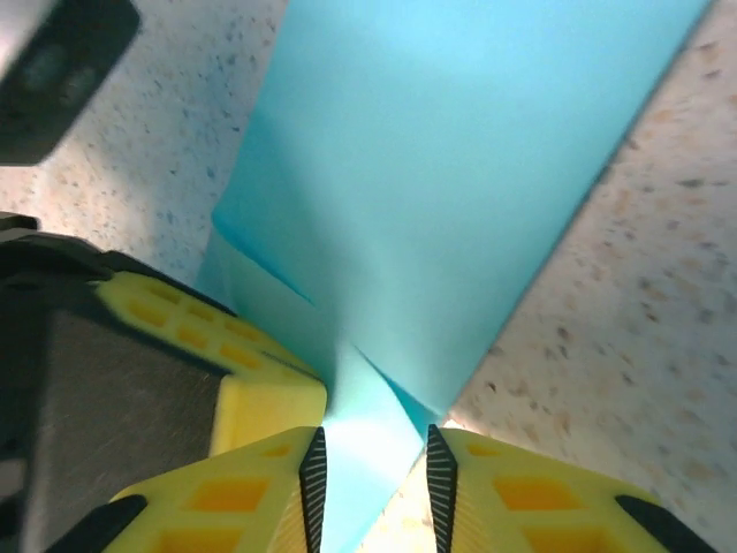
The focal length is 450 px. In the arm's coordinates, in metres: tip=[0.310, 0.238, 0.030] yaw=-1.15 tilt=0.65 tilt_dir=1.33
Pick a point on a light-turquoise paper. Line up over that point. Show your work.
Light-turquoise paper: pixel (428, 143)
Going straight down, the gripper lands at: (425, 412)
Gap right in the image ≈ 0.002 m
Gap up in the image ≈ 0.066 m
Image right, in the arm's axes = (cos(yaw), sin(yaw)) = (cos(-1.15), sin(-1.15)) = (0.408, -0.913)
Image up, in the arm's axes = (-sin(yaw), cos(yaw)) = (0.913, 0.408)
Move = gap right × image right + gap up × image up = 0.002 × (0.408, -0.913) + 0.066 × (0.913, 0.408) = (0.061, 0.025) m
New position = tip + move = (0.310, 0.238) + (0.061, 0.025) = (0.371, 0.263) m
Distance to move = √(0.061² + 0.025²) = 0.066 m
Already lined up (within 0.02 m)? 0.066 ≥ 0.02, so no
